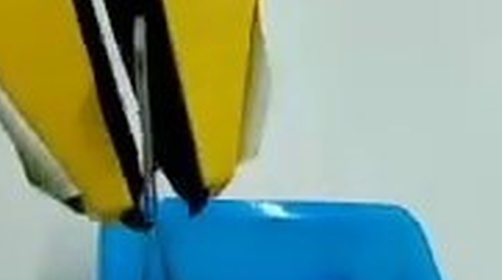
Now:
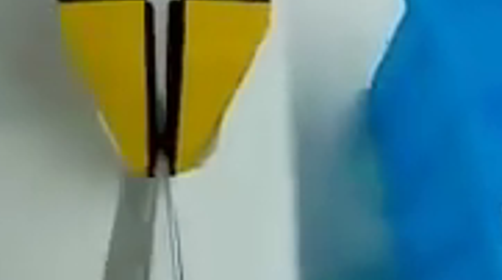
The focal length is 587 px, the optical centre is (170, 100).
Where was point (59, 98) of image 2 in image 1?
out of view
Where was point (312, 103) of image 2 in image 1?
out of view
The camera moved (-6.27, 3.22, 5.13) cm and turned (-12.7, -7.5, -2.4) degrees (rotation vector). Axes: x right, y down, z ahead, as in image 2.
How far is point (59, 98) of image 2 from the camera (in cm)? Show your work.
Same point in image 1: out of view, so can't triangulate
Depth by eye ≈ 17.8 cm
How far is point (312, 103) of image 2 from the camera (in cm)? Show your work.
Same point in image 1: out of view, so can't triangulate
Depth by eye ≈ 18.6 cm
